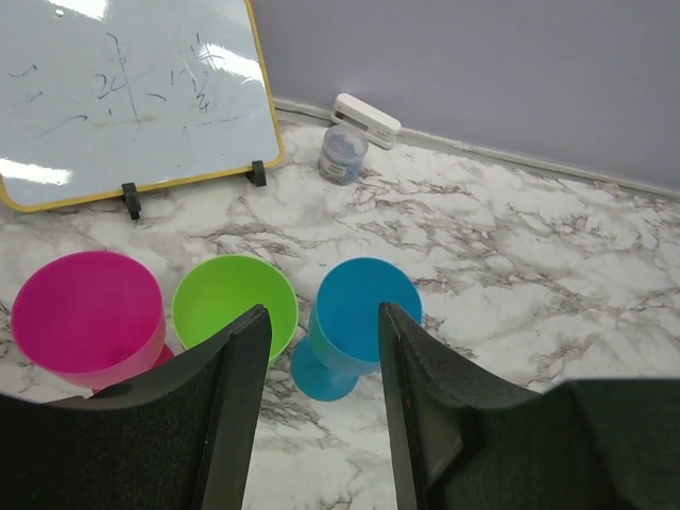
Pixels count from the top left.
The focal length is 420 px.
Along the viewing direction, how far away is pixel x=452, y=345? Use inches.
It's 19.5 inches away.
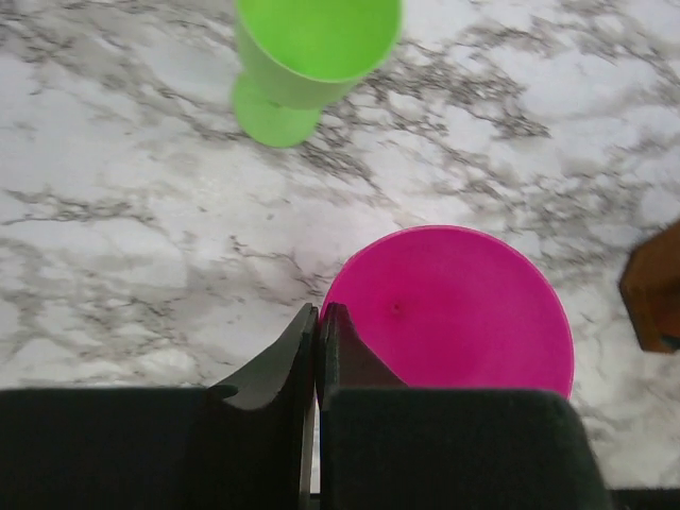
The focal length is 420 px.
Along the viewing direction, how far away is pixel x=639, y=194? Use inches.
It's 18.5 inches away.
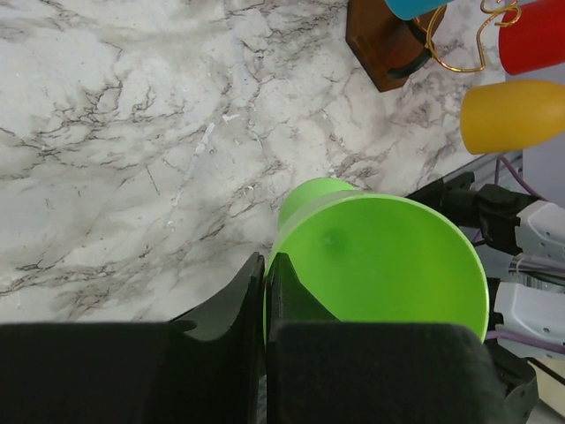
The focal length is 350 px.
Along the viewing direction, how far away is pixel x=87, y=118? Use inches.
It's 11.0 inches away.
